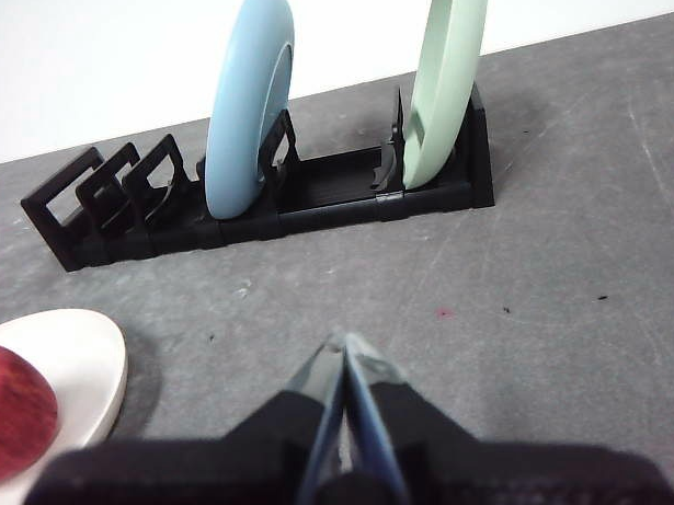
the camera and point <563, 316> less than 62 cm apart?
yes
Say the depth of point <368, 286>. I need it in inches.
13.5
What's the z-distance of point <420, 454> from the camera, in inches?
2.5
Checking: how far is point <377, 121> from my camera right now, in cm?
59.6
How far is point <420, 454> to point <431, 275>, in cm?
27.9
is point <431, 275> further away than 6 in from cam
yes
